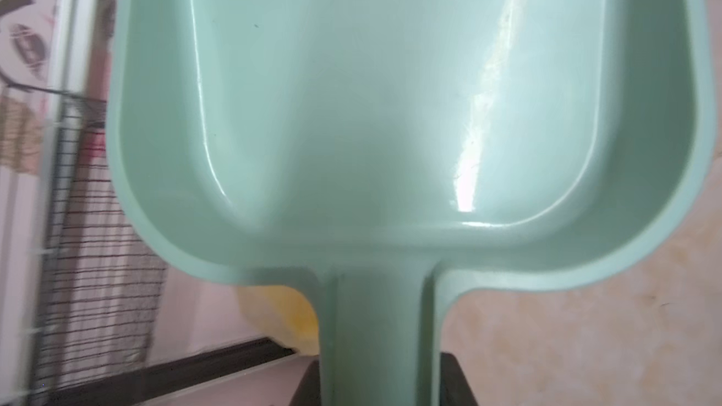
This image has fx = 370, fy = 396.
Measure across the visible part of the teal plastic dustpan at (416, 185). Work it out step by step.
Physical size ≈ 13.2 cm
Opposite edges: (115, 185), (699, 185)
Size in pixels = 699 − 115 = 584 px
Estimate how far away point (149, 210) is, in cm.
9.3
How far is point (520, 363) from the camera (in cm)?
44.6
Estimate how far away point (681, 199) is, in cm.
7.7
